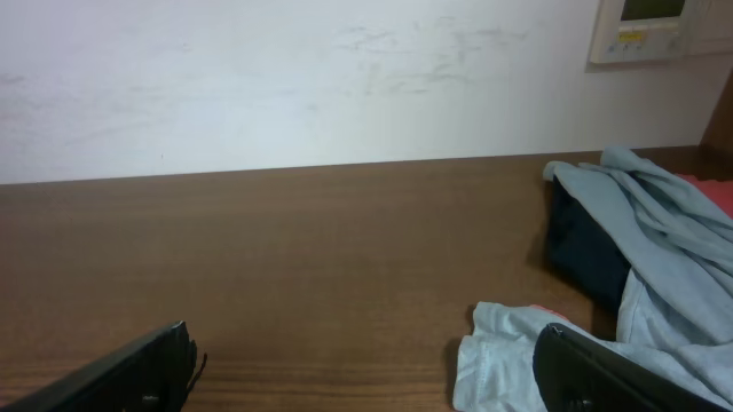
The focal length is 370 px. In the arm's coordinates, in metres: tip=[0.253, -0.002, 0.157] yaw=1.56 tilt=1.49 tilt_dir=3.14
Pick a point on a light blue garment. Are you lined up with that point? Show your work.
Light blue garment: at (668, 227)
Where the gripper would land, going straight down: below the image
Error right in the image ≈ 0.286 m
Error up in the image ≈ 0.240 m
Image right, in the arm's axes = (cos(yaw), sin(yaw)) = (cos(1.56), sin(1.56)) = (0.011, 1.000)
Image up, in the arm's axes = (-sin(yaw), cos(yaw)) = (-1.000, 0.011)
Move = error right · image right + error up · image up = 0.286 · (0.011, 1.000) + 0.240 · (-1.000, 0.011) = (-0.237, 0.289) m
Goal = tip + move = (0.253, -0.002) + (-0.237, 0.289) = (0.016, 0.287) m
Distance to move = √((-0.237)² + 0.289²) = 0.374 m
Lined up (within 0.02 m)? 0.374 ≥ 0.02, so no
